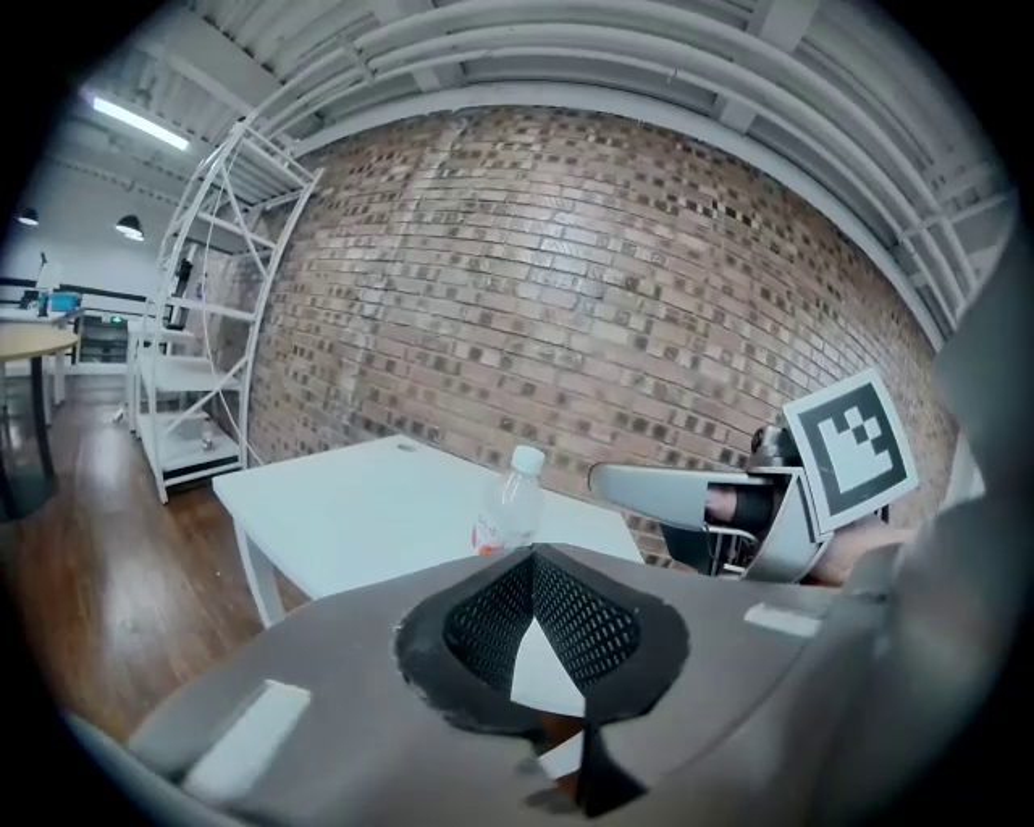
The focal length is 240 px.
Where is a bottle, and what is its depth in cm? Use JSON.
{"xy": [511, 506], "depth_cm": 22.5}
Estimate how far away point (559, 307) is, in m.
0.713
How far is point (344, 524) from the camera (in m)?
0.323
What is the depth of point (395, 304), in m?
0.803
